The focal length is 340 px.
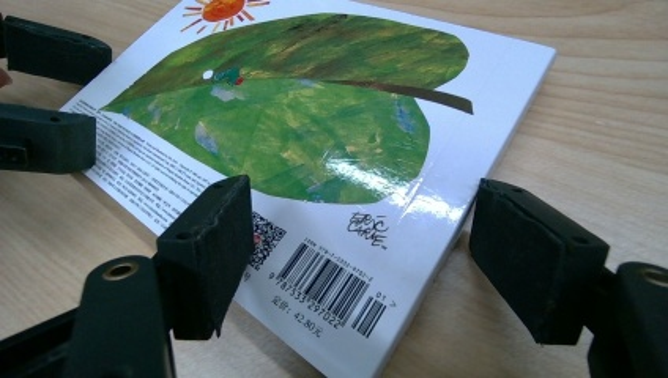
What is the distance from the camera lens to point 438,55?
116 millimetres

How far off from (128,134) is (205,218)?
0.095 metres

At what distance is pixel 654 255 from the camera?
3.83 inches

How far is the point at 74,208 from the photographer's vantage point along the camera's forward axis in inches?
5.63

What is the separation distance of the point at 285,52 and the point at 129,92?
0.078 meters

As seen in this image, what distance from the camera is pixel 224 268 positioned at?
75 millimetres

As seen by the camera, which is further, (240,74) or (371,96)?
(240,74)

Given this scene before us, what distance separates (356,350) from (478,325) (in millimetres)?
39

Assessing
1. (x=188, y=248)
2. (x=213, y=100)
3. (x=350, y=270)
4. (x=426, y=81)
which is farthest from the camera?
(x=213, y=100)

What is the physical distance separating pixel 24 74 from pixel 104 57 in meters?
0.070

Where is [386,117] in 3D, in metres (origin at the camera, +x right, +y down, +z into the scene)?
(0.016, -0.022, 0.106)

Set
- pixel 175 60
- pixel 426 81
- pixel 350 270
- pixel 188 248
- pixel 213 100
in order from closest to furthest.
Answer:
pixel 188 248 → pixel 350 270 → pixel 426 81 → pixel 213 100 → pixel 175 60

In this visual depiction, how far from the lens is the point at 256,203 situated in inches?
3.99

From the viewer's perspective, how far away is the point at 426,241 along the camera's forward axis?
8.6cm

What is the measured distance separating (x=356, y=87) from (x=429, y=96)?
25mm

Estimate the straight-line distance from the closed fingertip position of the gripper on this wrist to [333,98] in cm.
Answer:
3.9

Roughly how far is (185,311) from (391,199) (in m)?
0.056

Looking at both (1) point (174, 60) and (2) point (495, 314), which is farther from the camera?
(1) point (174, 60)

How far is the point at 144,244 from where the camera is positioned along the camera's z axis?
0.402 ft

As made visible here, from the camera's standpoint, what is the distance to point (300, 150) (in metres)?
0.107

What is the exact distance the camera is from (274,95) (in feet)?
0.418

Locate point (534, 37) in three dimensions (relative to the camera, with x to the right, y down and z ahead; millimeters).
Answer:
(85, -64, 143)

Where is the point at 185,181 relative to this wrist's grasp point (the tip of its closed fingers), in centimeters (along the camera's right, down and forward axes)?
(-5.8, -0.9, 0.2)

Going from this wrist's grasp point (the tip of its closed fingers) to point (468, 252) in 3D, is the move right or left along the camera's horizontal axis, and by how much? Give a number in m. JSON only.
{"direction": "right", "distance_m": 0.033}

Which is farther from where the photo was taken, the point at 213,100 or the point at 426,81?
the point at 213,100

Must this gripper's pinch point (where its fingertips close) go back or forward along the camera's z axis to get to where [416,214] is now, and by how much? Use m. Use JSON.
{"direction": "back", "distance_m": 0.023}

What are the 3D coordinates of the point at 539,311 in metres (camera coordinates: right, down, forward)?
(0.040, 0.024, 0.066)
